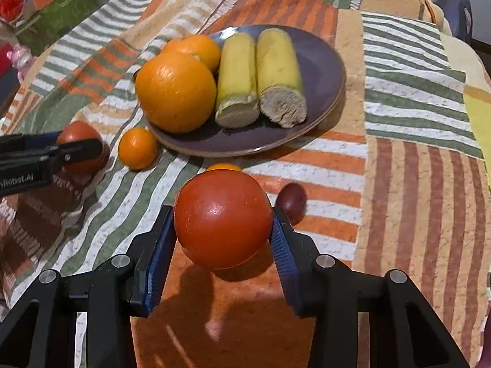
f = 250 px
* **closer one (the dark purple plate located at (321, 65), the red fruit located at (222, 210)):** red fruit
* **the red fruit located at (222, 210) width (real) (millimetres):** 42
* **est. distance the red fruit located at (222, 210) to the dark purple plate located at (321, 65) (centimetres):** 18.0
